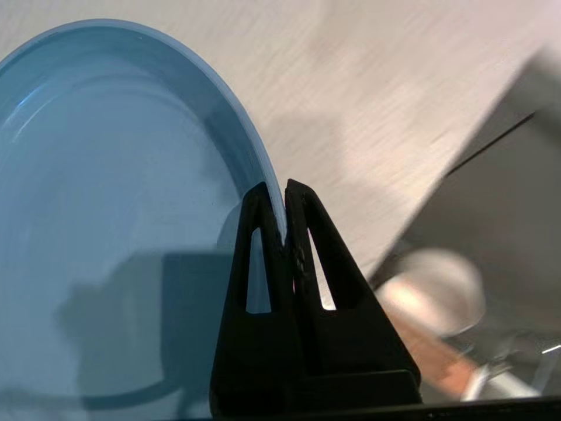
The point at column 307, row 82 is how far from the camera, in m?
~0.265 m
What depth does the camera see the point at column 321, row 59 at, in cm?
~27.1 cm
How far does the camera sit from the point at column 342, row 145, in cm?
~25.3 cm
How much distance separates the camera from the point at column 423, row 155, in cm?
~25.5 cm
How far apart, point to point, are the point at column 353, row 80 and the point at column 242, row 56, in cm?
~8.0 cm
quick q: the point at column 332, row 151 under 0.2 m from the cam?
No
